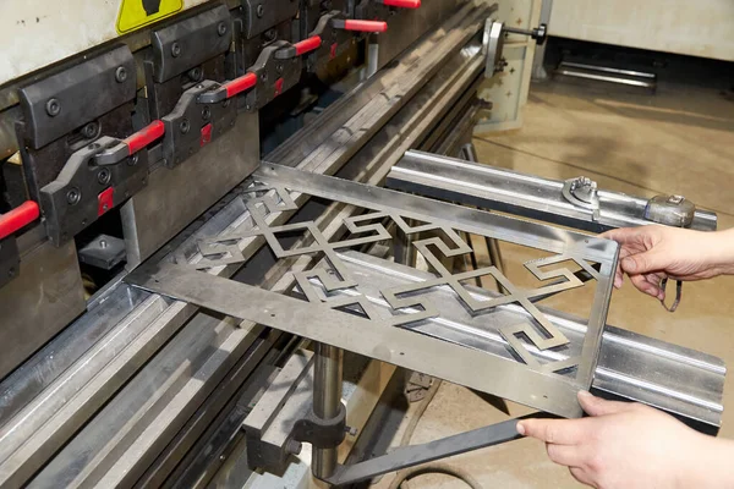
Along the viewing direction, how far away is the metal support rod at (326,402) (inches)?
58.6 inches

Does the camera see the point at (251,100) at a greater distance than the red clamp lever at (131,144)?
Yes

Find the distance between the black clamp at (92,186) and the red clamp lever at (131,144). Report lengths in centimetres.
7.1 centimetres

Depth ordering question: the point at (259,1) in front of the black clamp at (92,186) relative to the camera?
No

